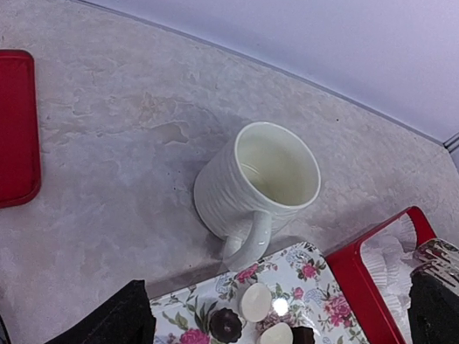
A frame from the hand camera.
**Question:** Someone ordered these by distance from the lens, farthest first: the dark sweet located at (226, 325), then the cream mug. Is that wrong or correct?
1) wrong 2) correct
**Answer:** 1

**Question:** To push the dark sweet closer to the red lid, which way in the camera image should the gripper shove it, left or right?
1) right 2) left
**Answer:** 2

**Question:** Going to the dark sweet and then back again, does the gripper move leftward first, in the camera's view?
1) no 2) yes
**Answer:** 2

**Question:** If objects in the photo were listed from top to bottom, which of the dark sweet or the red lid would come earlier?
1) the dark sweet 2) the red lid
**Answer:** 2

**Question:** Which side of the red lid, right or left from the camera's view, can a gripper come in from sideways with no risk of bumping the cream mug?
1) right 2) left
**Answer:** 2

**Question:** If an editor dragged the two together until they overlapped, respecting occlusion by depth, which of the cream mug or the red lid would stay fully visible?
1) the red lid 2) the cream mug
**Answer:** 1

